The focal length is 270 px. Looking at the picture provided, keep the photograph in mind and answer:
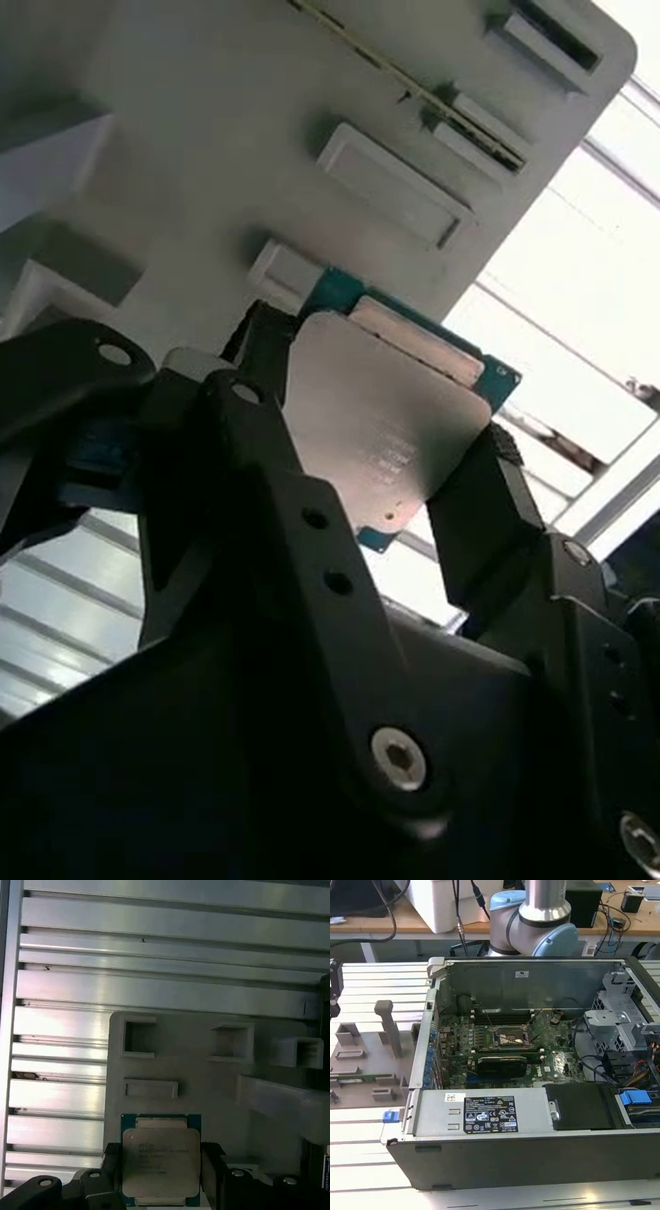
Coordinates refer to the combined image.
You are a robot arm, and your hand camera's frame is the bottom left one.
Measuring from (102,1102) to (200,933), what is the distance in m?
0.214

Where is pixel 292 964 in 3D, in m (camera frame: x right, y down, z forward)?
(0.142, -0.090, 0.316)

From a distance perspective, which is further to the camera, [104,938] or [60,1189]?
[104,938]

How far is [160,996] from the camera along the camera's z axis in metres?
0.299

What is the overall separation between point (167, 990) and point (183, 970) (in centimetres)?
2.9

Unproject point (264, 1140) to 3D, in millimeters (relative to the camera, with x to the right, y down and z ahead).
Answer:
(108, 105, 304)

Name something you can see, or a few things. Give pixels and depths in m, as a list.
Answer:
- grey fixture (214, 1058): 0.276 m
- cpu (161, 1158): 0.147 m

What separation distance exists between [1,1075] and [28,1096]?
0.036m

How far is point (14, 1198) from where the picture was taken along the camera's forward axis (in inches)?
3.43

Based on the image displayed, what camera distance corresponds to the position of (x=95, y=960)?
0.293m

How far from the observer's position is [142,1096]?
28.6cm

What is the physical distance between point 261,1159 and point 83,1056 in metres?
0.225

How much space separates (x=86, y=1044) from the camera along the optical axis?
0.954ft

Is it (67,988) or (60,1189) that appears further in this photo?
(67,988)

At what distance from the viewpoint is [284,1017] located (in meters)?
0.315

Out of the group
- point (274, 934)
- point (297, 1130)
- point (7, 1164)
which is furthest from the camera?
point (274, 934)

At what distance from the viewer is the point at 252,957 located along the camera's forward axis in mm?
311

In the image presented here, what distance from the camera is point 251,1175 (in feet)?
0.375
